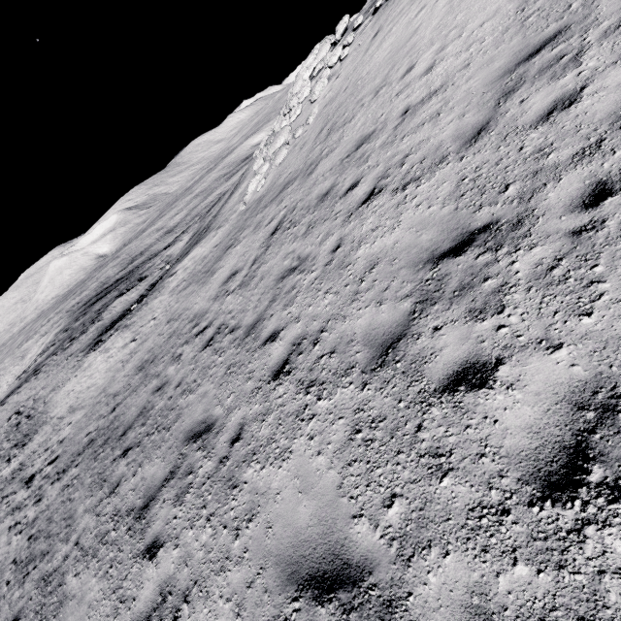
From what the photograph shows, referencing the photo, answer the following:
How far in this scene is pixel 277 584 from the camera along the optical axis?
11.1 ft

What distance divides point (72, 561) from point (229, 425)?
18.1 feet

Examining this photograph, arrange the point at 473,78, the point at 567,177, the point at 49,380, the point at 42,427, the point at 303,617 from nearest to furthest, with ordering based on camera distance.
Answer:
the point at 303,617
the point at 567,177
the point at 473,78
the point at 42,427
the point at 49,380

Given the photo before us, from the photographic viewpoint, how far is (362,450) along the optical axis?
3561 millimetres

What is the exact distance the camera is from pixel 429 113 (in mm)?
6828

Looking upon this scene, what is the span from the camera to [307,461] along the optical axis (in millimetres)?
4035

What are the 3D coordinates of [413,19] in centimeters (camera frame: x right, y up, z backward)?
(334, 940, -1005)

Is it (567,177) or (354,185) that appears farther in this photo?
(354,185)

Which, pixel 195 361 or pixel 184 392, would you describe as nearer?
pixel 184 392

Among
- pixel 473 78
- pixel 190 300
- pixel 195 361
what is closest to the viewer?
pixel 473 78

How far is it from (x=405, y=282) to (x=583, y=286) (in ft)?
6.76

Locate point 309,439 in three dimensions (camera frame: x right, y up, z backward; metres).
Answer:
(-0.02, -1.75, -4.22)

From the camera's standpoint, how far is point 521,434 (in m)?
2.60

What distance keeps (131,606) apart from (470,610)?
5316 millimetres

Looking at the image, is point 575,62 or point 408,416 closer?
point 408,416

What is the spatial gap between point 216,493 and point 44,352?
65.5m

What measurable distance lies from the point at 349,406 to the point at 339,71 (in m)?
15.5

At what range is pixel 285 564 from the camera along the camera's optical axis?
3445 mm

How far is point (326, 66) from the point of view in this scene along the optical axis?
15.0 meters

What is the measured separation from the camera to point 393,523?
9.56 ft

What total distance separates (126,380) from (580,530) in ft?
48.3

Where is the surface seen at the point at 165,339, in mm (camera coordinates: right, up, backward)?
(-5891, -1162, -12609)

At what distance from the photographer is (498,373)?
2998mm
